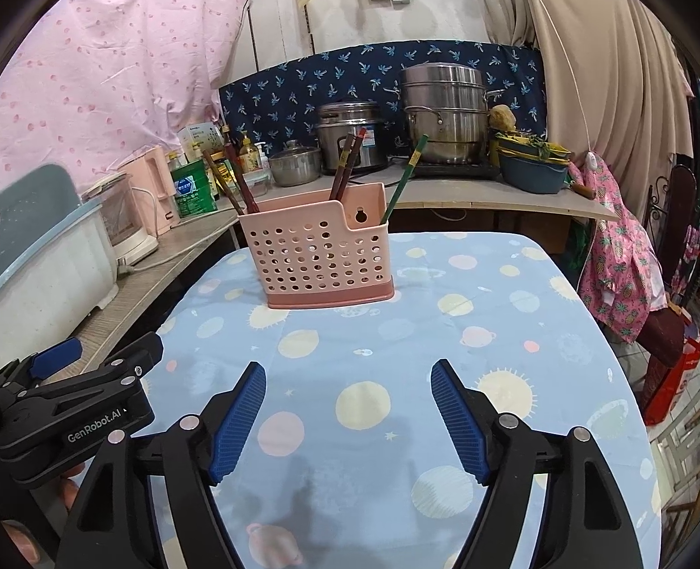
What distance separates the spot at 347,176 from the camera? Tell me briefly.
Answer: Around 291 mm.
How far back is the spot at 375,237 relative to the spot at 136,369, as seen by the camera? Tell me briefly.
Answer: Depth difference is 234 mm.
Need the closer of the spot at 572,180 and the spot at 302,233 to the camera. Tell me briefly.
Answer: Pretty sure it's the spot at 302,233.
